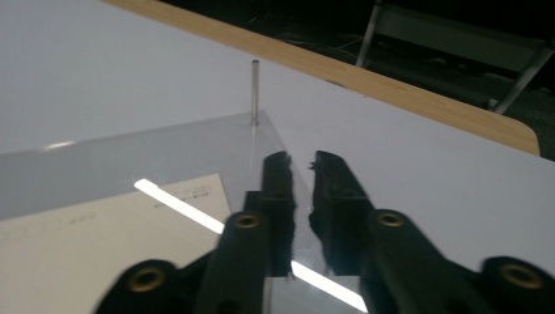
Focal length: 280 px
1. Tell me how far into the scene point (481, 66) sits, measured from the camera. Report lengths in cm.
That's 174.0 cm.
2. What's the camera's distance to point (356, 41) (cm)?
188.7 cm.
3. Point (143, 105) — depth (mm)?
Somewhere near 287 mm.
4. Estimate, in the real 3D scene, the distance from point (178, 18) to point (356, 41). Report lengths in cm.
I get 166.6 cm.
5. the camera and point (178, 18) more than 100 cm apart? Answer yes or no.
no
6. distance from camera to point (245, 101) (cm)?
Depth: 30.9 cm.
